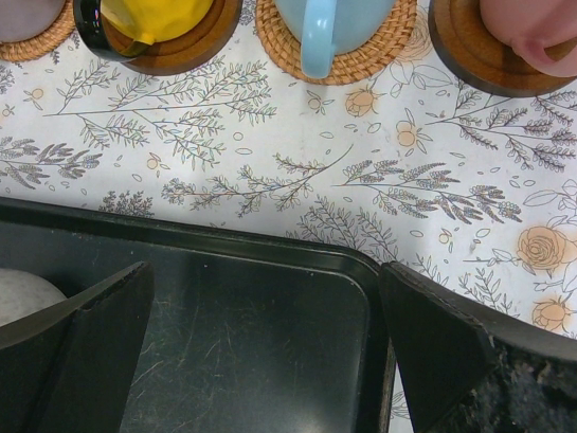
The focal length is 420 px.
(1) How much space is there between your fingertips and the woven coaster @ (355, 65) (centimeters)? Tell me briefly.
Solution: The woven coaster @ (355, 65) is 18.0cm away.
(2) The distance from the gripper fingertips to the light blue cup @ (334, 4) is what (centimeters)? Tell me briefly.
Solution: 11.7cm.
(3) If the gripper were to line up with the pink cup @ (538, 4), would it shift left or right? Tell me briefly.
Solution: I'm going with right.
